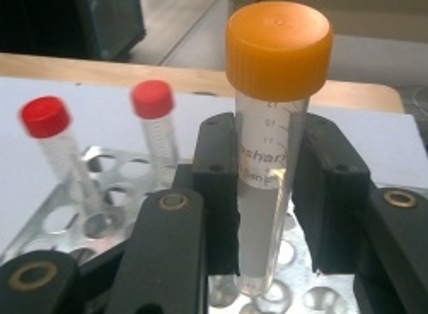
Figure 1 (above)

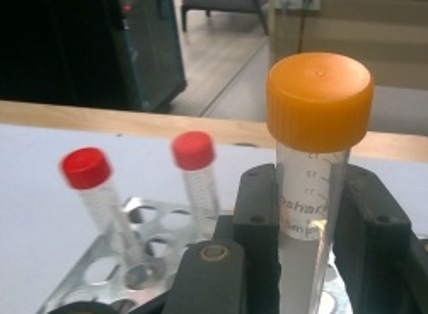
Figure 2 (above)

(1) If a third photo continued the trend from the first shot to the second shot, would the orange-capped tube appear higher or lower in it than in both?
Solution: Lower
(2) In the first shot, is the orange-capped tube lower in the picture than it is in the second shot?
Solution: No
